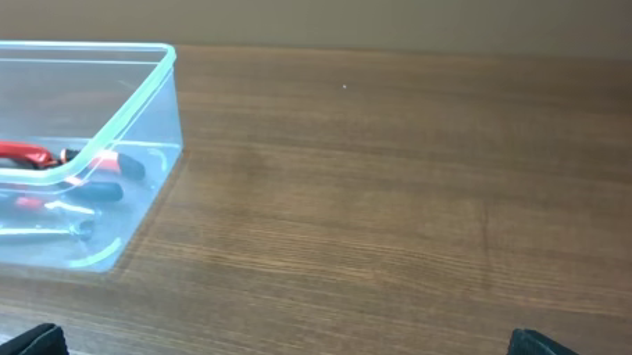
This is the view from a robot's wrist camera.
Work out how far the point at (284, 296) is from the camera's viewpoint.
Somewhere near 29.6 cm.
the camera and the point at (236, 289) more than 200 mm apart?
Yes
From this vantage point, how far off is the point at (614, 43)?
It's about 56.5 cm away.
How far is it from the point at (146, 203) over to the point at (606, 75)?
It's about 52.5 cm.
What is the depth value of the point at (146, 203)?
Roughly 36.1 cm.
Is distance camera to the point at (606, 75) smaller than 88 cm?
Yes
